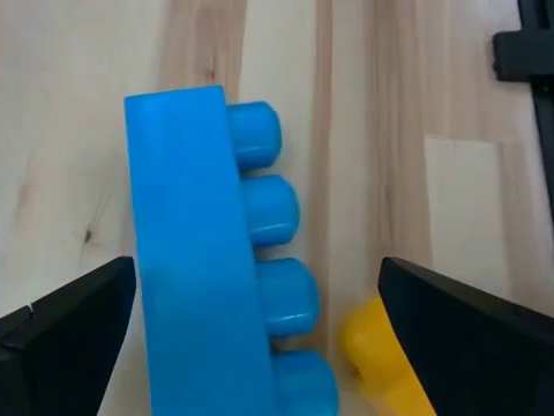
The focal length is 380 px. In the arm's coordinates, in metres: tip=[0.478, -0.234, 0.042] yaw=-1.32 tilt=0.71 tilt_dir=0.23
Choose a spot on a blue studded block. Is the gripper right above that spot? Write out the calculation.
Blue studded block: pixel (215, 254)
Where the gripper would land: (257, 285)
Gap right in the picture: about -0.014 m
Gap up in the picture: about 0.010 m
Picture right, in the arm's axes = (cos(yaw), sin(yaw)) = (cos(-1.32), sin(-1.32)) = (0.248, -0.969)
Picture up, in the arm's axes = (-sin(yaw), cos(yaw)) = (0.969, 0.248)
Move = gap right * picture right + gap up * picture up = -0.014 * (0.248, -0.969) + 0.010 * (0.969, 0.248) = (0.006, 0.016) m
Goal = tip + move = (0.478, -0.234) + (0.006, 0.016) = (0.484, -0.218) m
Length of the move = sqrt(0.006^2 + 0.016^2) = 0.017 m
Lined up (within 0.02 m)? 0.017 < 0.02, so yes
